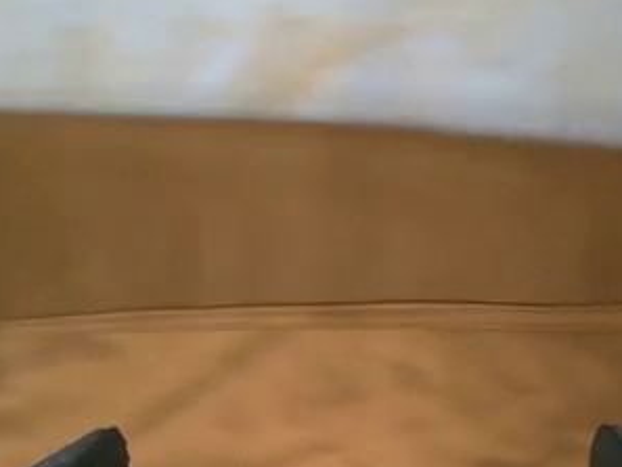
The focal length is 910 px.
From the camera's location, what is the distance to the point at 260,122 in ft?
0.98

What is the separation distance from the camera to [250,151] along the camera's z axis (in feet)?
0.99

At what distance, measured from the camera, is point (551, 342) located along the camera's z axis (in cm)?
24.6

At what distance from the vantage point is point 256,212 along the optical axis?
300 millimetres

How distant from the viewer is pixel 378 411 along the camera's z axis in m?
0.27

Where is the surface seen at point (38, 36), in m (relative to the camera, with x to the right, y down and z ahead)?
(-0.100, -0.072, 0.354)

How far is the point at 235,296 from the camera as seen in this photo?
0.30m

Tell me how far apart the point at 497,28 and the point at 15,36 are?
0.634 ft

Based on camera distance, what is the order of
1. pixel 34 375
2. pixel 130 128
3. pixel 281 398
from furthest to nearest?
pixel 34 375 → pixel 130 128 → pixel 281 398

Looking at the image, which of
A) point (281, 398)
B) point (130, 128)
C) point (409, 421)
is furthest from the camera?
point (130, 128)

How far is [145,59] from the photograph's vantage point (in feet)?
1.07

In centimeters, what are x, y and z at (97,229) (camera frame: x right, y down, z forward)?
(-7.7, -0.1, 33.7)

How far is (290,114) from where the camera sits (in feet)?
0.96

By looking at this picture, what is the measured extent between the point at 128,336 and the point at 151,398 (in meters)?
0.02

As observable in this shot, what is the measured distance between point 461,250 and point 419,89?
0.05 metres

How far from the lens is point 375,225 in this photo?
10.88 inches

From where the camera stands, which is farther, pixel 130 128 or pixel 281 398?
pixel 130 128

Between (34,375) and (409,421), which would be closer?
(409,421)

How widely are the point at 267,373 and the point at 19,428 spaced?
0.394 feet

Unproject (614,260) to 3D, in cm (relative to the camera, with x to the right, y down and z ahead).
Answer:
(8.2, 0.7, 23.8)

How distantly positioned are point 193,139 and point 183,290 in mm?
51

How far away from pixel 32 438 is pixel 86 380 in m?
0.04
